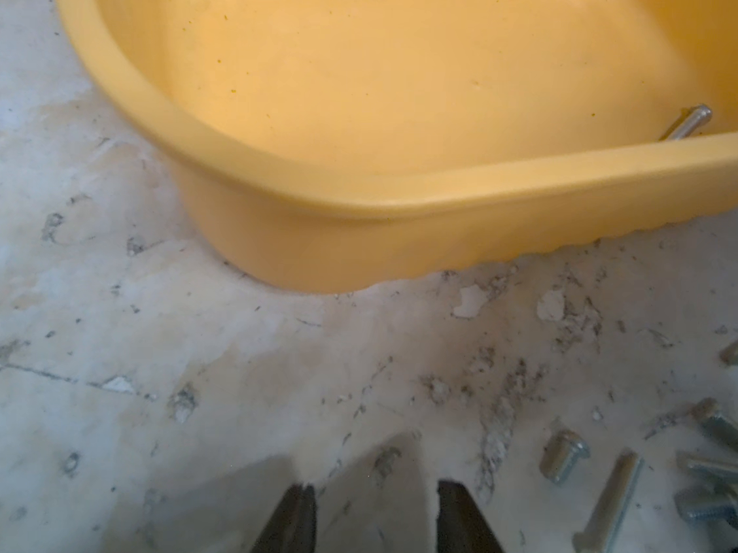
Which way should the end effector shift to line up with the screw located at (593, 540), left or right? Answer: Right.
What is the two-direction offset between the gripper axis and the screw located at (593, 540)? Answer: It's 2.2 inches to the right and 1.1 inches down in the gripper's frame.
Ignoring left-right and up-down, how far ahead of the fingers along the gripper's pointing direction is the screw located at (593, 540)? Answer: Around 0.3 inches to go.
